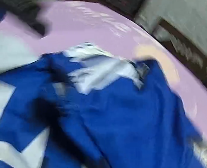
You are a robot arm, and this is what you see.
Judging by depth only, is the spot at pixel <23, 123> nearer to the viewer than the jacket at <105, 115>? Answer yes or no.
Yes

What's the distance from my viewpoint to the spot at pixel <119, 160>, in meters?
0.172m

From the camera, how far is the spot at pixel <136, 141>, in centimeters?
19.8cm

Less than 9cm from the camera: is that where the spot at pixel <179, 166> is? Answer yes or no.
No

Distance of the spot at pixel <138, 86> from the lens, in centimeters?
25.6cm

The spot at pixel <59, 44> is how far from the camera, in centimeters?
32.9cm

